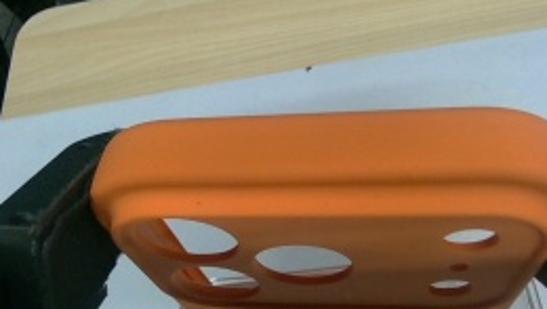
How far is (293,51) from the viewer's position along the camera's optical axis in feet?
0.919

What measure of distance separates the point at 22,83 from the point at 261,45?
0.169 metres

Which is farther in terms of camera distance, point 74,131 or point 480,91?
point 74,131

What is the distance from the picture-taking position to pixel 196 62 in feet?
0.954

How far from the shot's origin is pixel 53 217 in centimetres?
6.9

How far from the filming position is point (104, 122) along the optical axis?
261 millimetres

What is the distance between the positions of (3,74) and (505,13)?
110.7 centimetres

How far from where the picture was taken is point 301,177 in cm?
6.3

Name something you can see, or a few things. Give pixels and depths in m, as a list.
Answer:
- light wooden board (356, 9): 0.283 m
- plain orange soft phone case (335, 190): 0.063 m

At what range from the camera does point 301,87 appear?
0.810ft

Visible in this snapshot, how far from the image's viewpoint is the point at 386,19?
27.6 cm

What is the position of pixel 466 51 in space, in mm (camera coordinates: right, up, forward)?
(101, 54, 236)

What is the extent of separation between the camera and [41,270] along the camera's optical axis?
0.066 m

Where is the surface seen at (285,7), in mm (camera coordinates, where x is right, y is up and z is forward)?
(8, 96, 293)

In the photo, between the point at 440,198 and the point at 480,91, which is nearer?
the point at 440,198

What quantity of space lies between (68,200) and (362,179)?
0.151 ft

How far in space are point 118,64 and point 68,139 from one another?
0.068 m

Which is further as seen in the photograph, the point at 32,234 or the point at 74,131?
the point at 74,131
